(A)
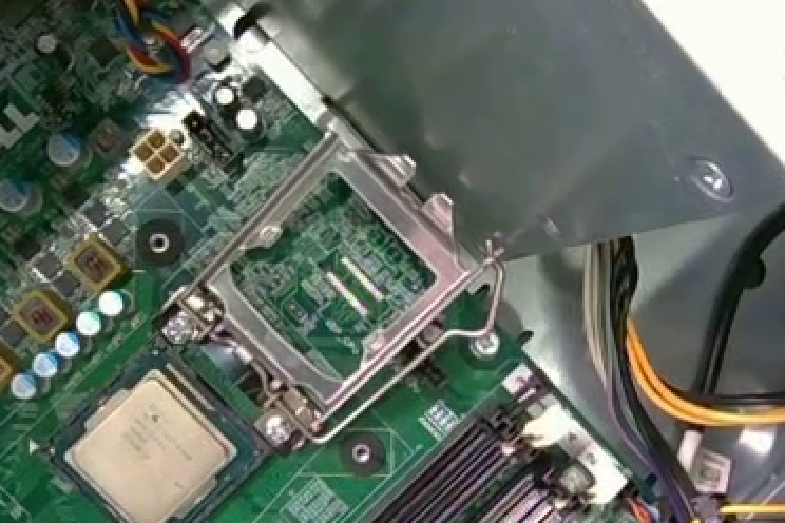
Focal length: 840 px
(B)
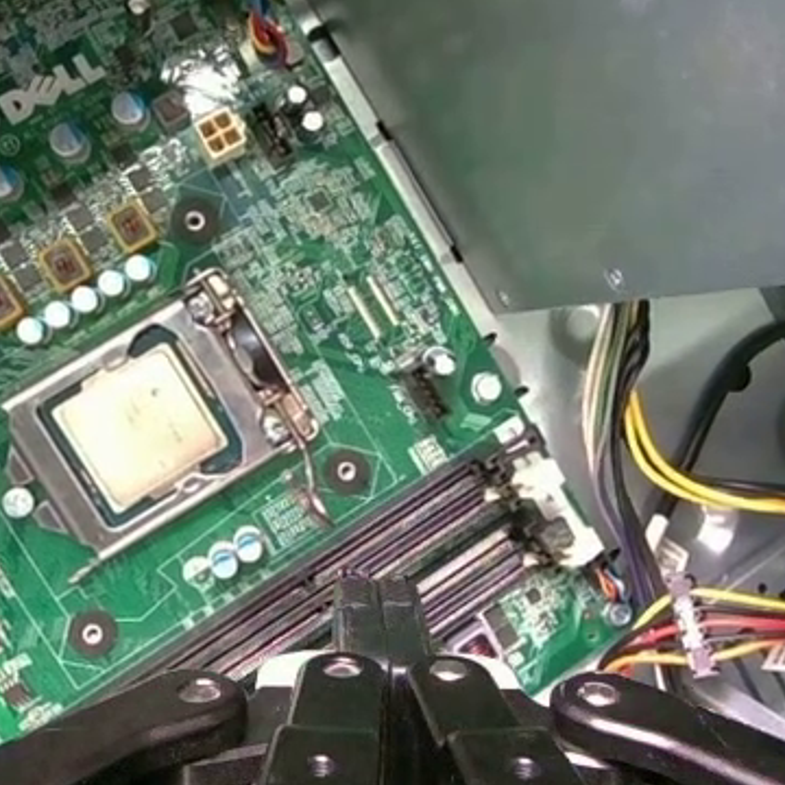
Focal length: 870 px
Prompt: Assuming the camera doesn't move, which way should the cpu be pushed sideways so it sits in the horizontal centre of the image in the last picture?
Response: right

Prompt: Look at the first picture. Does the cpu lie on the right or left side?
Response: left

